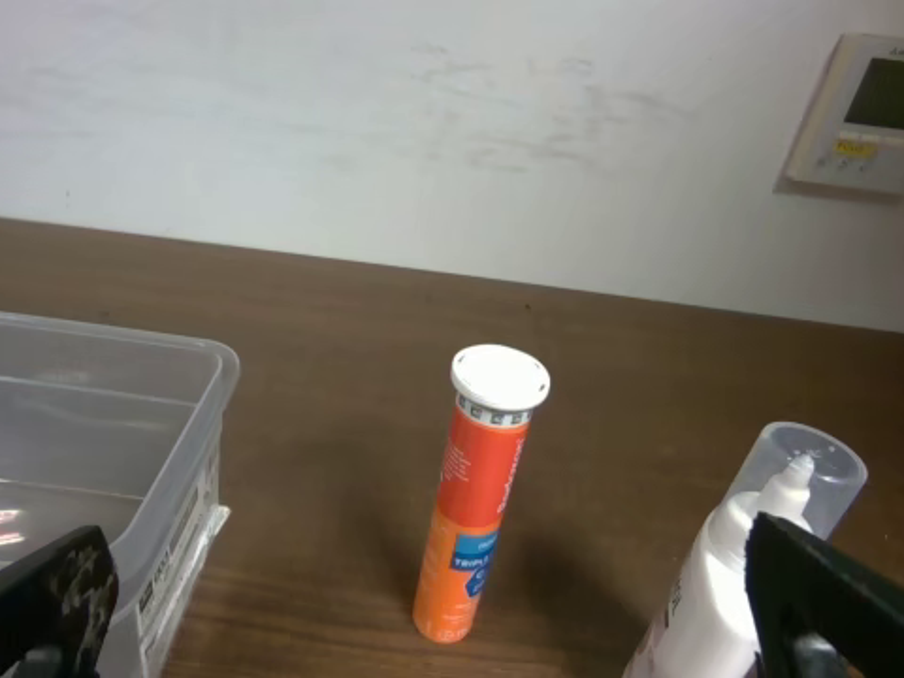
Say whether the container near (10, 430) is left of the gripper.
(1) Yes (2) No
1
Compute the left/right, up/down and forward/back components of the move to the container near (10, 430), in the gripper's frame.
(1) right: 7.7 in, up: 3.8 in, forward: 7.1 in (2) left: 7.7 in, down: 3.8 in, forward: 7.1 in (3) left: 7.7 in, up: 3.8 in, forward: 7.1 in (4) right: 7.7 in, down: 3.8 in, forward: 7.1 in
2
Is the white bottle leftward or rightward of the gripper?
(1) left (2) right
2
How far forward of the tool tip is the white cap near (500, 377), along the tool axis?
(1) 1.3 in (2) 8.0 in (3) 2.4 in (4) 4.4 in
4
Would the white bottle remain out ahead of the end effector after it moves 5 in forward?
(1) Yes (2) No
2
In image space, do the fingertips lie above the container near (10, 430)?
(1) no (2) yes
1
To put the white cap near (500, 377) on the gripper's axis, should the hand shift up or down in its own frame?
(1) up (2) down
2
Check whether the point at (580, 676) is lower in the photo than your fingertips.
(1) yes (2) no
1
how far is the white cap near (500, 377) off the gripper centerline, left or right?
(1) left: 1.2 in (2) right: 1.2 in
2
